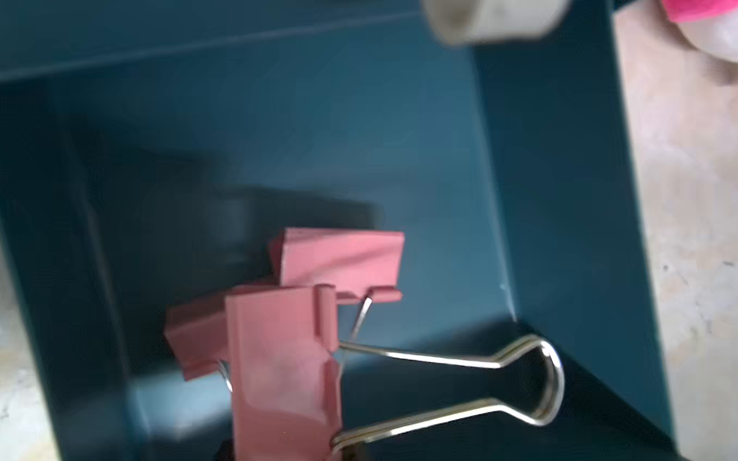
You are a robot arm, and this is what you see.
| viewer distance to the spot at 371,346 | 6.4 inches. |
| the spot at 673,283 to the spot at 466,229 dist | 5.5 inches. |
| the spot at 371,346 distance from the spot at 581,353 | 3.4 inches. |
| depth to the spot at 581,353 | 6.6 inches. |
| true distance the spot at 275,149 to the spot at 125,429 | 4.6 inches. |
